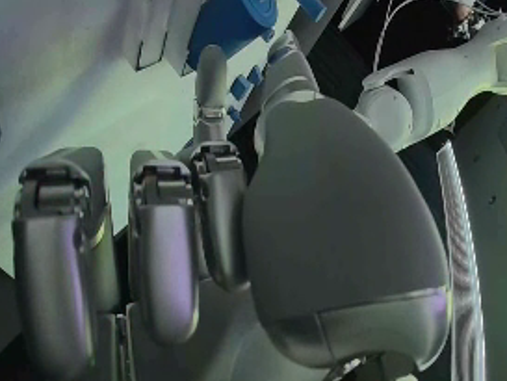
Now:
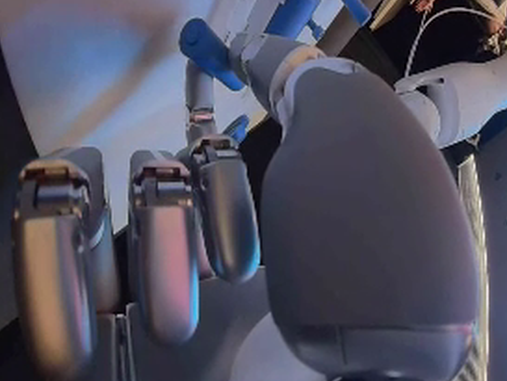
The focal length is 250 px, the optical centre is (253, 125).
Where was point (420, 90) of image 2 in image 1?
[390, 84]
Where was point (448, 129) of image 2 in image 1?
[422, 120]
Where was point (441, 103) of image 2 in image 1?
[412, 94]
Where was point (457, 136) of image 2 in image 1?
[433, 126]
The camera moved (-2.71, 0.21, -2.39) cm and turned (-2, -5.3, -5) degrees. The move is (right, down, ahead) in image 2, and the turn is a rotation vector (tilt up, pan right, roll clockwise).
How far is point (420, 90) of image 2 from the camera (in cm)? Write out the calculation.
Same point in image 1: (390, 84)
Lens distortion: too large to triangulate
Estimated depth ≈ 35.8 cm
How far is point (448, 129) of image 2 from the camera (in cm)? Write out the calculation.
Same point in image 1: (422, 120)
Lens distortion: too large to triangulate
Estimated depth ≈ 33.0 cm
